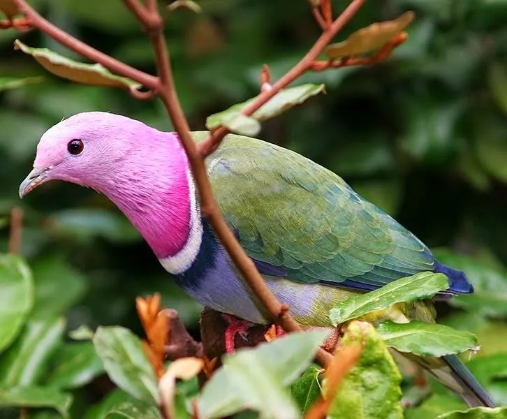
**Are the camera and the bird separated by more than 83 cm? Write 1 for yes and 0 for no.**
0

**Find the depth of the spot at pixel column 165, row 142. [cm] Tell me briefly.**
51.3 cm, roughly.

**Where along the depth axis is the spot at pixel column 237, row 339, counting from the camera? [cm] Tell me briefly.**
56.6 cm from the camera.

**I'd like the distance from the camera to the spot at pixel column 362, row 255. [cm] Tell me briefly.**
Looks like 54.9 cm.

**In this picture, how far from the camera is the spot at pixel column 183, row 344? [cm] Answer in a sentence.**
Its depth is about 53.6 cm.

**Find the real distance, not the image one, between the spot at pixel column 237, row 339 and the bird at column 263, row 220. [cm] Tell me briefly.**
Around 7.4 cm.

